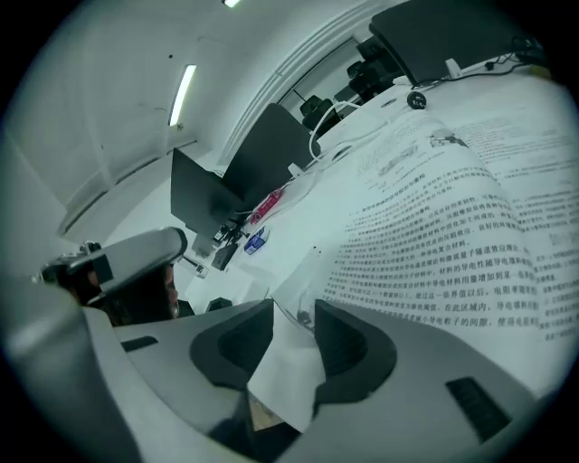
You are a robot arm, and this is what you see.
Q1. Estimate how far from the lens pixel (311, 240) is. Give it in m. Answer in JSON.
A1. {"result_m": 0.203}

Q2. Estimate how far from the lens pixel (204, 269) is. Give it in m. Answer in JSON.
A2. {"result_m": 0.714}

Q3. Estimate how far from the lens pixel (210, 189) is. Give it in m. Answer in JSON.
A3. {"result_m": 0.522}

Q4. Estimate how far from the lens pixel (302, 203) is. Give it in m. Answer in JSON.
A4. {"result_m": 0.315}

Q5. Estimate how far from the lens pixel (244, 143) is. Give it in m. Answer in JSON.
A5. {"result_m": 0.451}

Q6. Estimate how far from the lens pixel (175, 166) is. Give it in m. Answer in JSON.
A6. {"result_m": 0.450}

